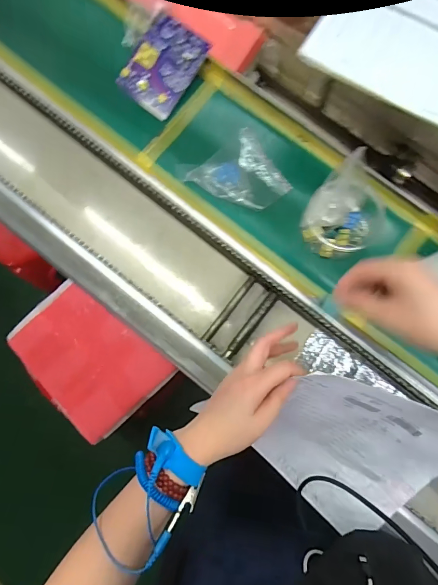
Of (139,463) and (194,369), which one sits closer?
(139,463)

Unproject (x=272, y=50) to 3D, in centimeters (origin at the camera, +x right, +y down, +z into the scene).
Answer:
(9.1, -41.2, 61.1)

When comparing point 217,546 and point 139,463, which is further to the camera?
point 217,546

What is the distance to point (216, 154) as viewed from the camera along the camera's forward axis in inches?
20.84

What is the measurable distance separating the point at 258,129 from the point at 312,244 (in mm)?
194

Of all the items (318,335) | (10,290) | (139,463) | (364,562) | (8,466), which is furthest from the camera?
(8,466)

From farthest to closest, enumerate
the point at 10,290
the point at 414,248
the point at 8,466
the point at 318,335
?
1. the point at 8,466
2. the point at 10,290
3. the point at 318,335
4. the point at 414,248

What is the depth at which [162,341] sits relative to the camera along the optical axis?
1.638 feet

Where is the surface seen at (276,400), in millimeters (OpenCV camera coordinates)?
(55, 102, 338)

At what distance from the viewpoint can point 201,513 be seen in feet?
1.862

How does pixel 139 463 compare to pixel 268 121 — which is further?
pixel 268 121

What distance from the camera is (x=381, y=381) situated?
1.949ft

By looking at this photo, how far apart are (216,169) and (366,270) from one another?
293 millimetres

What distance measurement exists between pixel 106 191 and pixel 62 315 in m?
0.292

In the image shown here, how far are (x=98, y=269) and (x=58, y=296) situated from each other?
31.6 centimetres

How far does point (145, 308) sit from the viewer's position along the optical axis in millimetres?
502

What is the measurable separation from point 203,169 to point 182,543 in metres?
0.555

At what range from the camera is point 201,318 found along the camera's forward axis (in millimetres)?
607

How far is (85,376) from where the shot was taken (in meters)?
0.783

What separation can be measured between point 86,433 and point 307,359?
0.504 metres

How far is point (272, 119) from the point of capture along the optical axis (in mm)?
537

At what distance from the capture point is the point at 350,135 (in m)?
0.638

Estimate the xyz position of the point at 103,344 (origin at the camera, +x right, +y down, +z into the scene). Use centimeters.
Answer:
(-25.2, 11.4, 78.3)
